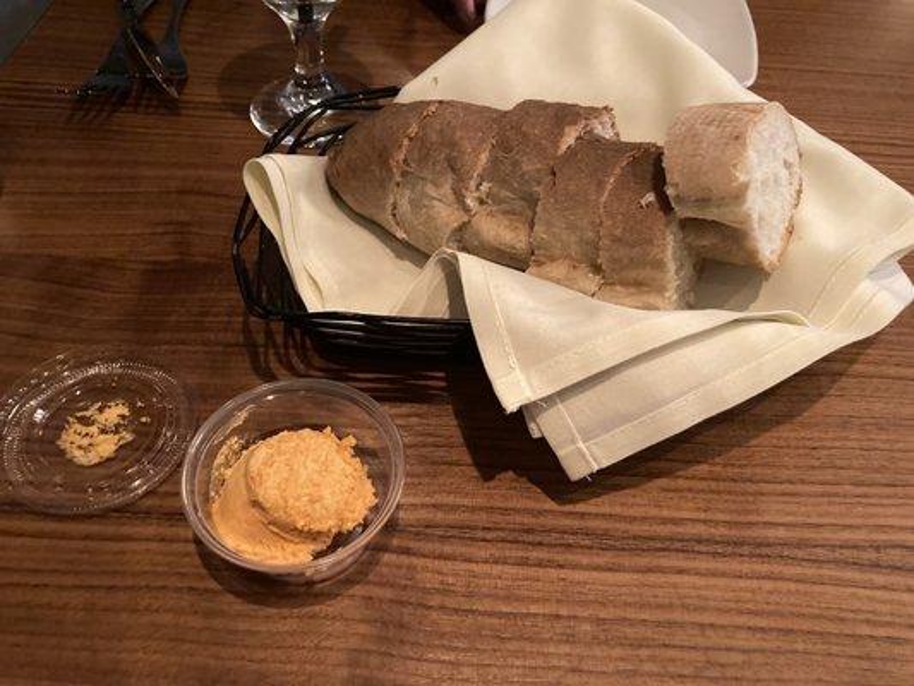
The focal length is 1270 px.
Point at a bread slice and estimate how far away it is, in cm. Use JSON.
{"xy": [734, 180], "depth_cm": 48.1}
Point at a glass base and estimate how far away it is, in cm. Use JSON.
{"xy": [287, 102], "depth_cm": 68.8}
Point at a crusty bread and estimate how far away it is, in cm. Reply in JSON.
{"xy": [578, 191], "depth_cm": 51.2}
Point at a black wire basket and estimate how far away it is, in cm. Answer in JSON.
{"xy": [276, 278], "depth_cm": 56.8}
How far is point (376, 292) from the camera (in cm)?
55.3
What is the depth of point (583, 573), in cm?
48.3
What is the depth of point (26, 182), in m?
0.644
